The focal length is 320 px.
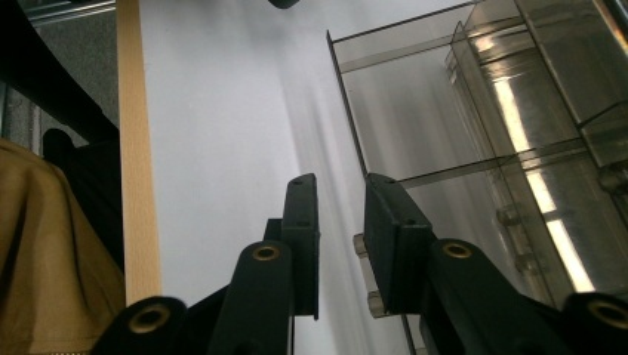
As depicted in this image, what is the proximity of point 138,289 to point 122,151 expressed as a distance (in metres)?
0.098

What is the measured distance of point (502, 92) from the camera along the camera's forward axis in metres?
0.190

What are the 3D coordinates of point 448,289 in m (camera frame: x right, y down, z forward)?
(0.026, 0.021, 0.061)

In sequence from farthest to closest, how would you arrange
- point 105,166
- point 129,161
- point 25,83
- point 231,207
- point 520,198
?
point 25,83 → point 105,166 → point 129,161 → point 231,207 → point 520,198

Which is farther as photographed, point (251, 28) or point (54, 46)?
point (54, 46)

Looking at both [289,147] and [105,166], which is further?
[105,166]

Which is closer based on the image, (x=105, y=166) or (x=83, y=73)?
(x=105, y=166)

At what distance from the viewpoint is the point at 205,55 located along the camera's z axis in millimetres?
226

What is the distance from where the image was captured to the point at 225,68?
0.729 ft

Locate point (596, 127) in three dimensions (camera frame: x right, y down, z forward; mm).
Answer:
(99, -17, 112)

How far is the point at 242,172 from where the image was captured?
0.660 ft

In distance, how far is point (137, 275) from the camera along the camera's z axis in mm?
208

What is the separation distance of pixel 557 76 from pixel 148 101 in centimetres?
22.9

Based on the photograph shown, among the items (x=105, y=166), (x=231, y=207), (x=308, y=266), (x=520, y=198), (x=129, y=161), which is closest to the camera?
(x=308, y=266)

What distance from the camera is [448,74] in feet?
0.692

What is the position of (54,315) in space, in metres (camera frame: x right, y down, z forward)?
(-0.170, 0.091, 0.209)

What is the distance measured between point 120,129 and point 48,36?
113.2 centimetres

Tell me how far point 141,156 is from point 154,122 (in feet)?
0.104

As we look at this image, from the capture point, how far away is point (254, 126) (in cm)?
20.9

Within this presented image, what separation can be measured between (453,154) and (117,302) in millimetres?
262

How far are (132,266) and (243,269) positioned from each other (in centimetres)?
18.4

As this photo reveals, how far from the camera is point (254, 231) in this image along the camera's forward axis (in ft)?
0.625

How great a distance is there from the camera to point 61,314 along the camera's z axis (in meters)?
0.210
